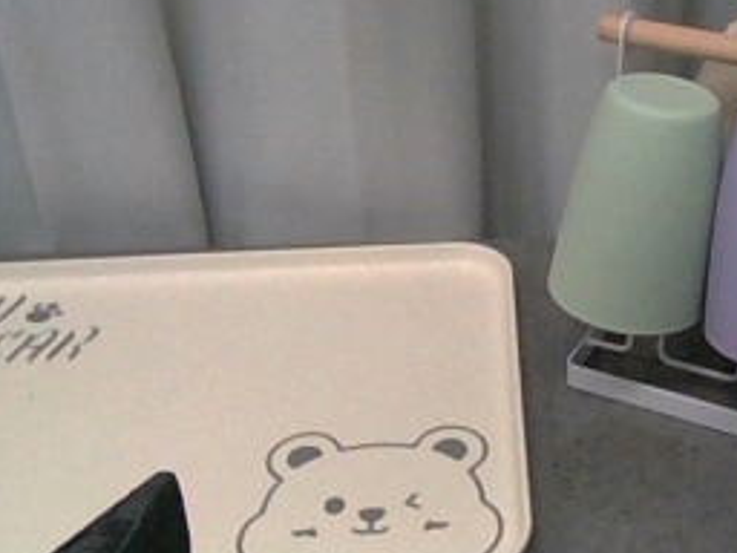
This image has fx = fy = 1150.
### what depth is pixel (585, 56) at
26.1 inches

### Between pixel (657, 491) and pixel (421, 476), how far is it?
4.3 inches

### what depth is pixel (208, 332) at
26.1 inches

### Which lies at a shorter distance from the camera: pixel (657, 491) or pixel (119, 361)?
Pixel (657, 491)

